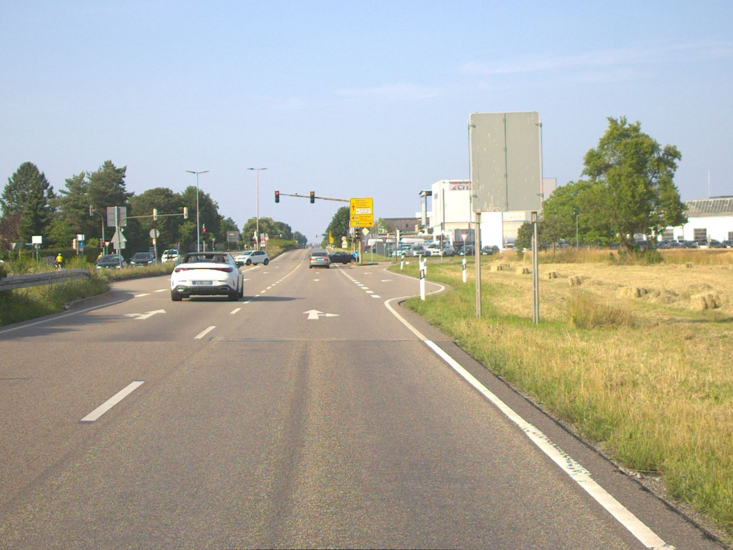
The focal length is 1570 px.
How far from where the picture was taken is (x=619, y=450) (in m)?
12.1

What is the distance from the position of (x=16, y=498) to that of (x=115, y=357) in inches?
460

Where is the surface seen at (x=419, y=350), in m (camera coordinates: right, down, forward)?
(0.77, 1.09, 22.69)

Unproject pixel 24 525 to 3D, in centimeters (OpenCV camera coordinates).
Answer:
(-186, 136, 853)

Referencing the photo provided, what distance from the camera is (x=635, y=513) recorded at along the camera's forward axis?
29.8ft

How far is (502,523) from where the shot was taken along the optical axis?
887 centimetres

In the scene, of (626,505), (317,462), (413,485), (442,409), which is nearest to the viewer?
(626,505)

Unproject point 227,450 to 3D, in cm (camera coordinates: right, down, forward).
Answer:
(-103, 130, 1167)

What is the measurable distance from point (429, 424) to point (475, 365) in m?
6.33

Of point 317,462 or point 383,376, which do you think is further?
point 383,376

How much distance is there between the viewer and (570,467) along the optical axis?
35.7 feet

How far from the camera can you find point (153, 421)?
13526 millimetres

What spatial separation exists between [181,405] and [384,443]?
336 centimetres

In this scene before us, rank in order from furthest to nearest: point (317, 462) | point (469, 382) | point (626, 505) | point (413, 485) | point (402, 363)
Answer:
point (402, 363), point (469, 382), point (317, 462), point (413, 485), point (626, 505)

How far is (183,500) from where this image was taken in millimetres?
9405

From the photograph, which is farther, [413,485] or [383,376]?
[383,376]

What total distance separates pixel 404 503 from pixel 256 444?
2.85m

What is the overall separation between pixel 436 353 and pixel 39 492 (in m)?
12.7

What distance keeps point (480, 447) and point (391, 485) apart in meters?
2.02

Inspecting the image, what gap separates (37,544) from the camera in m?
7.93

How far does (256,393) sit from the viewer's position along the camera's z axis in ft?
53.0

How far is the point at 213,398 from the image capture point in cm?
1555

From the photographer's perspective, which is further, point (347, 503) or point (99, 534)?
point (347, 503)
